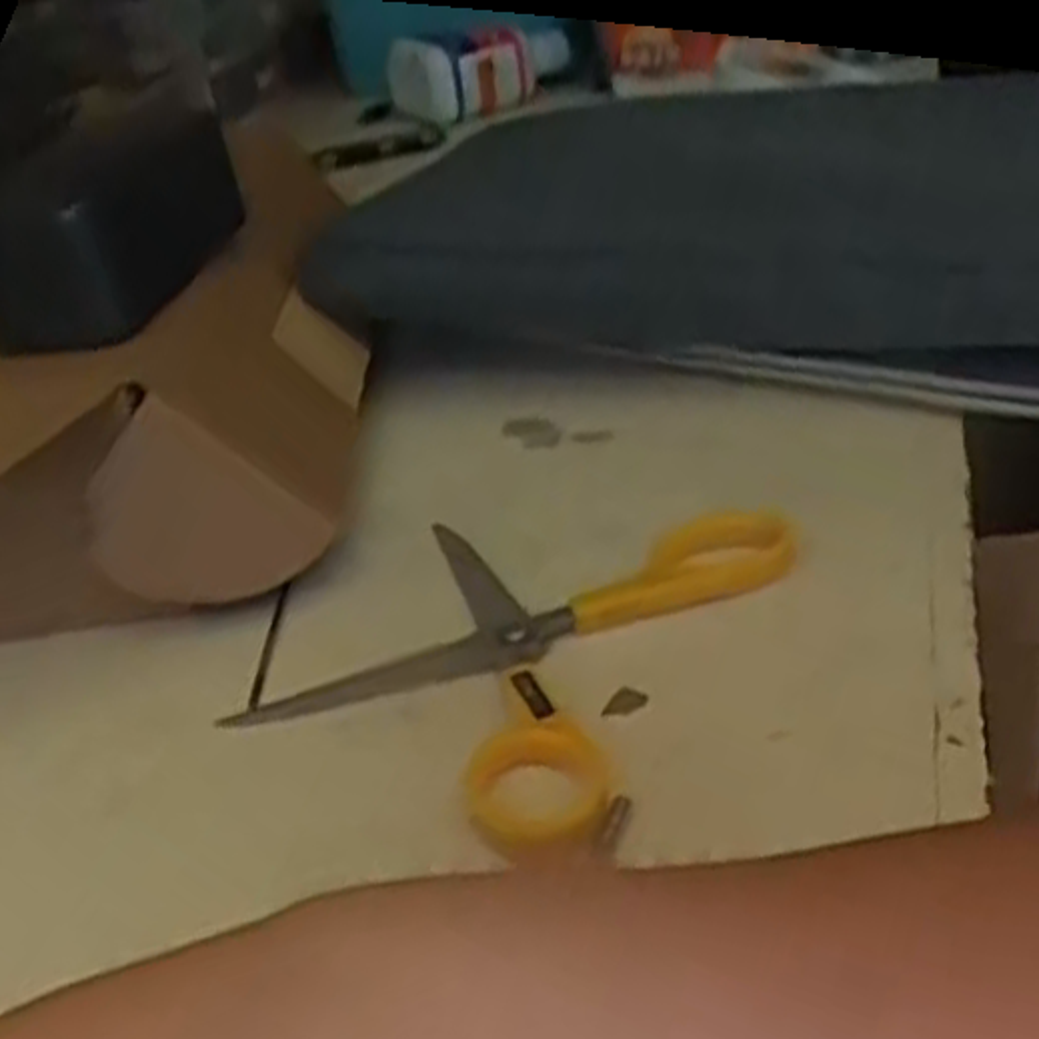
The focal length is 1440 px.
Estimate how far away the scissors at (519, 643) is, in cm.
46.8
